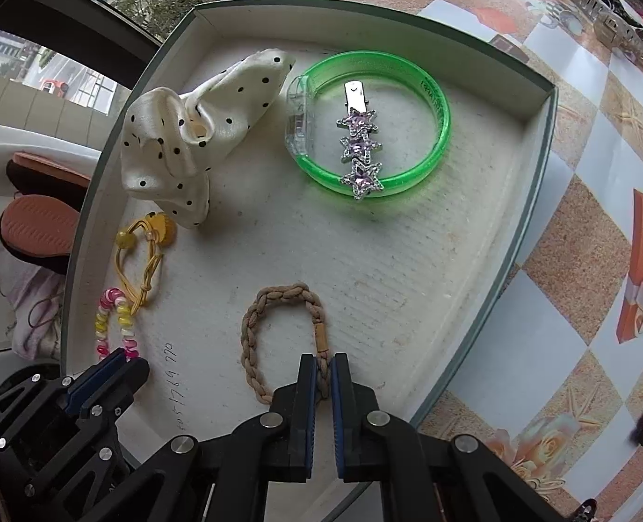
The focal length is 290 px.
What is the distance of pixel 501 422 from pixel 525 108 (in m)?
0.157

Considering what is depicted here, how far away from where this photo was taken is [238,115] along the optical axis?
0.098m

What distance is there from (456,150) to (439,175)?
0.017m

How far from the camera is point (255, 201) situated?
5.40 inches

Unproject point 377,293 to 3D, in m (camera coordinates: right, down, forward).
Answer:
(0.024, 0.014, 0.123)

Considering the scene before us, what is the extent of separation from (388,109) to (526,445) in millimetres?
190

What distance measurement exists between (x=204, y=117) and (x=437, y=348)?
12.9cm

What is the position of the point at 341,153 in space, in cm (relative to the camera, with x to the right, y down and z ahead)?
(0.9, -5.0, 12.8)

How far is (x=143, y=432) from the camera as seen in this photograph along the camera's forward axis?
0.504 ft

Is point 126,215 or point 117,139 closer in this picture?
point 117,139

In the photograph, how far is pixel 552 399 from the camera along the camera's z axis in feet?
0.329

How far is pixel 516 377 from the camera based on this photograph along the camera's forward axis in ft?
0.354

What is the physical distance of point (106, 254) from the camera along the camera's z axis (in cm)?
16.3

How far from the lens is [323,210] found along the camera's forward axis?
0.425 ft

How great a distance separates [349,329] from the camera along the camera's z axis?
125 mm

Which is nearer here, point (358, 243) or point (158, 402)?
point (358, 243)

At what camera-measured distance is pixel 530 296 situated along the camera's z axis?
0.357 feet

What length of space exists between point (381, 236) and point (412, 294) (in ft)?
0.094

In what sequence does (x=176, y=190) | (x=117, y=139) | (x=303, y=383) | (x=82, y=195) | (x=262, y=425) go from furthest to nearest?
(x=82, y=195) → (x=117, y=139) → (x=176, y=190) → (x=303, y=383) → (x=262, y=425)

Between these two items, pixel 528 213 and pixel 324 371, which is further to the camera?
pixel 324 371

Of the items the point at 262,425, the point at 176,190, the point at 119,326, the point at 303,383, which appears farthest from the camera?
the point at 119,326

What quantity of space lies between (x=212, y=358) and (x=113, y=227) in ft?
0.385

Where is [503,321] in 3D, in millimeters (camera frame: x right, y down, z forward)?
(85, 26, 112)
